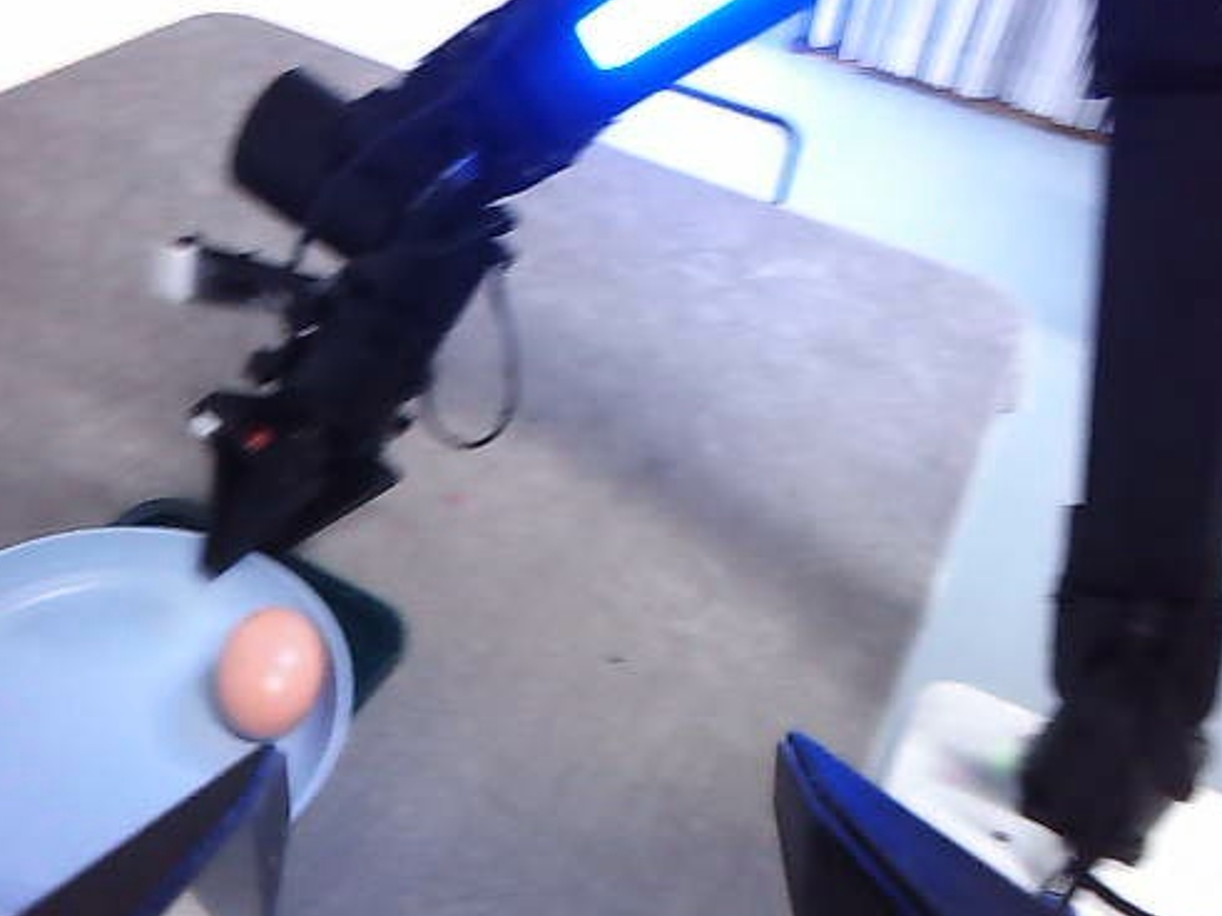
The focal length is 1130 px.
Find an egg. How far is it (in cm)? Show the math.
Location: (272, 660)
Opposite edges: (217, 673), (327, 673)
Size in the image = 327 − 217 = 110 px
Real size ≈ 4.8 cm
Distance = focal length × real size / size in the image = 1130 × 4.8 / 110 = 49.3 cm
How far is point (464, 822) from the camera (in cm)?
49.4
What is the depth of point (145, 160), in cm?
89.0
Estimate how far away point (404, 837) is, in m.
0.485
